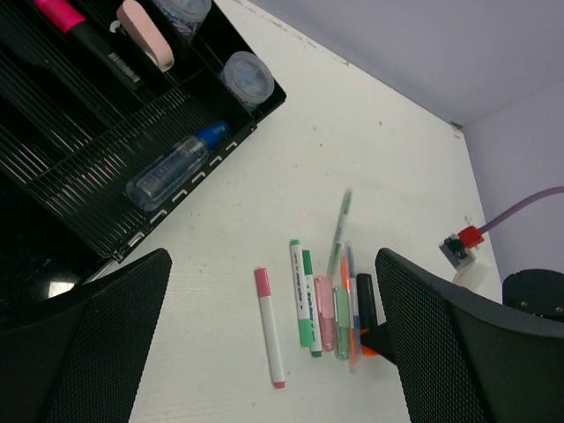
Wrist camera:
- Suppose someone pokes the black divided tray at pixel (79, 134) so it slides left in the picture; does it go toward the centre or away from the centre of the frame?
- Away from the centre
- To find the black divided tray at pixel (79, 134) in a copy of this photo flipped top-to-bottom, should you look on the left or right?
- Left
